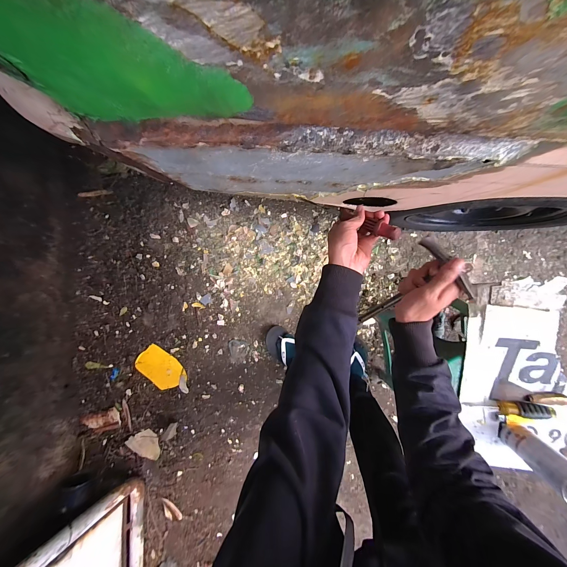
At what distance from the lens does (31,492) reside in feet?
2.993

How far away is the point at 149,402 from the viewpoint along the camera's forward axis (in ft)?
3.595

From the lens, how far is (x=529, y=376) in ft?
1.917

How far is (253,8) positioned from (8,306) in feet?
3.847

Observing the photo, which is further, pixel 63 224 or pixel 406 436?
pixel 63 224

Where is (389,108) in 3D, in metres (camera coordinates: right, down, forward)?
(0.088, -0.145, 0.205)

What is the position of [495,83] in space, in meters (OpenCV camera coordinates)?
(0.144, -0.136, 0.169)

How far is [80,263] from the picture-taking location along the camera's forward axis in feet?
3.480

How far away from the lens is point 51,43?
158 millimetres

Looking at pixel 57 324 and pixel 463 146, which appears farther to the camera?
pixel 57 324

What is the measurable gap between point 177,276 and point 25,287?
1.659 ft

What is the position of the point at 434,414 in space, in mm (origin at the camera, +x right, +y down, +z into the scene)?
(209, 181, 344)

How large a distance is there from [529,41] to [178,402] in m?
1.288

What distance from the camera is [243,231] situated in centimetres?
103.6

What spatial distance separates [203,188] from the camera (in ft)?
1.604

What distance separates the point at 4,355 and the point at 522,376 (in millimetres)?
1516

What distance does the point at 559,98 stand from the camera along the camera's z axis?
0.185m

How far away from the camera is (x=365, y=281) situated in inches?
41.24

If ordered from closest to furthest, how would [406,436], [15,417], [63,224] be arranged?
1. [406,436]
2. [15,417]
3. [63,224]

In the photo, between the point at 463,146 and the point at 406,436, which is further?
the point at 406,436

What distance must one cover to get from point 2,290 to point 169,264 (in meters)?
0.507

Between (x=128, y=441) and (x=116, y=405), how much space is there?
16.2 cm

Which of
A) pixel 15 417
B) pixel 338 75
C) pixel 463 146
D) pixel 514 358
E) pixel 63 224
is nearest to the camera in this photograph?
pixel 338 75
